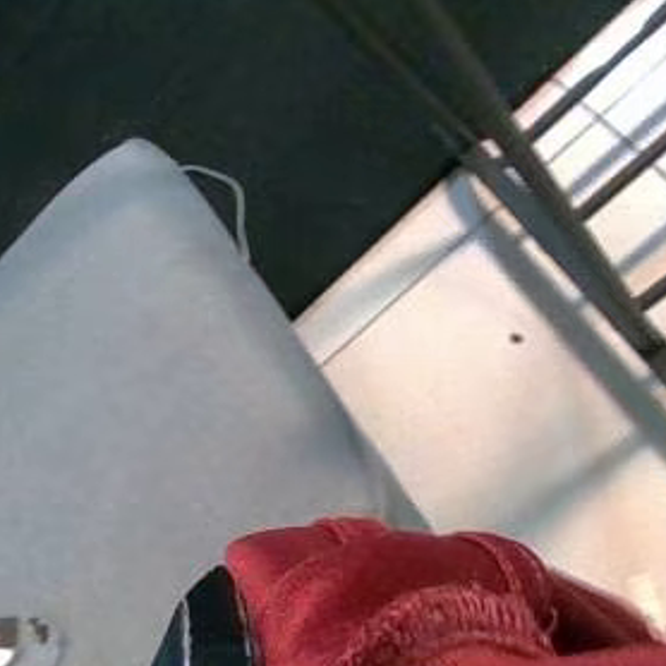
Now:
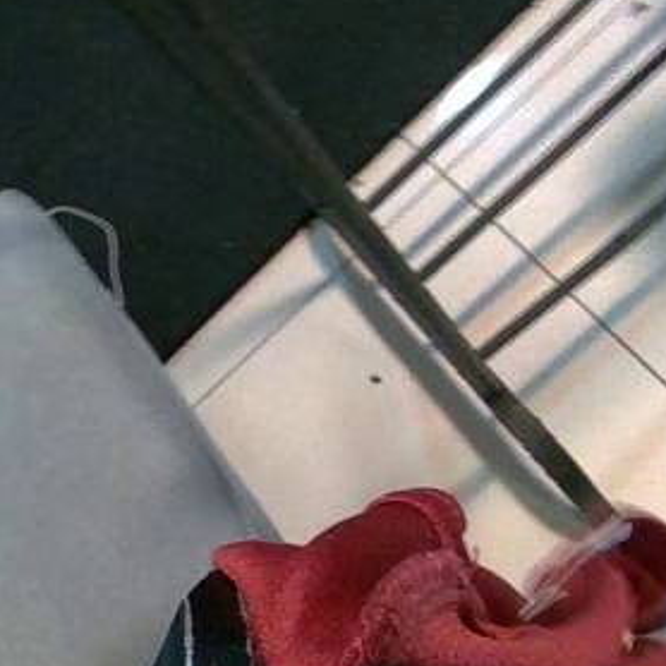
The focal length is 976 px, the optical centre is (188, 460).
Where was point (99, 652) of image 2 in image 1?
hidden
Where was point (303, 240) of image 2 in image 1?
[442, 192]
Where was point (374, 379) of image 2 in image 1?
[516, 338]
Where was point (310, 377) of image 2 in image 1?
[445, 336]
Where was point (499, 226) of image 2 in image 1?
[660, 170]
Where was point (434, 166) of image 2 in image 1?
[588, 107]
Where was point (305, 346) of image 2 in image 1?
[440, 303]
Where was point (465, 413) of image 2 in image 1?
[616, 374]
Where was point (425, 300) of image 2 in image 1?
[585, 240]
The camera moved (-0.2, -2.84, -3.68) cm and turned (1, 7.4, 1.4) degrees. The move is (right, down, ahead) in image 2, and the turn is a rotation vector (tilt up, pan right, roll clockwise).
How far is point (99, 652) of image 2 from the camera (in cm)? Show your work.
In image 1: hidden, so can't triangulate
Depth by eye ≈ 79.9 cm
